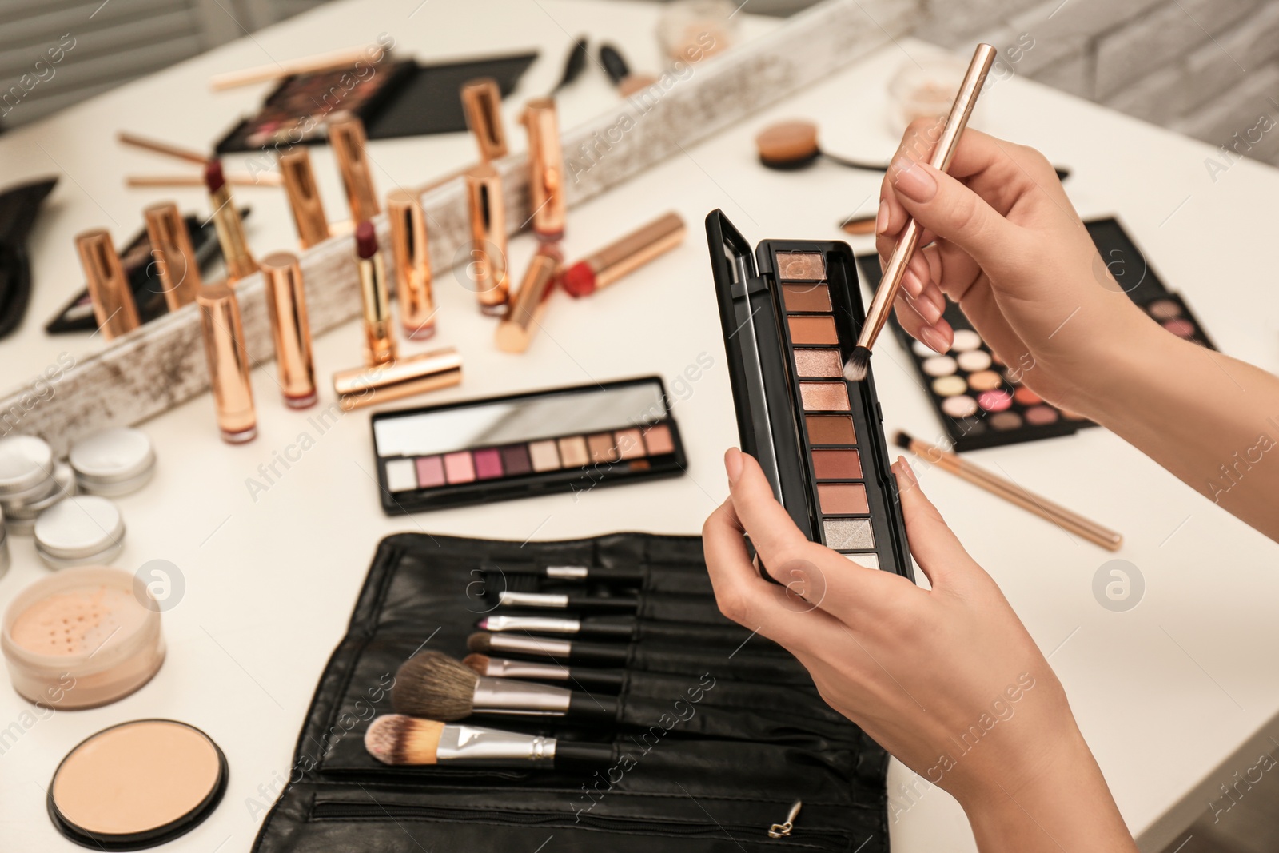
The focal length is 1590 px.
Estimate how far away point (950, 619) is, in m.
0.571
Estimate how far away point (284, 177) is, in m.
0.808
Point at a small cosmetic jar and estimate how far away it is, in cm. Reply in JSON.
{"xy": [80, 532], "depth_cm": 70.9}
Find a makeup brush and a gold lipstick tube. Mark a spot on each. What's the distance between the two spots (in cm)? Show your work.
Makeup brush: at (911, 225), depth ≈ 66.1 cm
Gold lipstick tube: at (227, 362), depth ≈ 75.6 cm
Offset across the image ≈ 31.3 cm
Depth offset = 75.6 - 66.1 = 9.5 cm
Total distance = sqrt(offset across the image^2 + depth offset^2) = sqrt(31.3^2 + 9.5^2) = 32.7 cm
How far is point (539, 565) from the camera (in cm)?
70.4
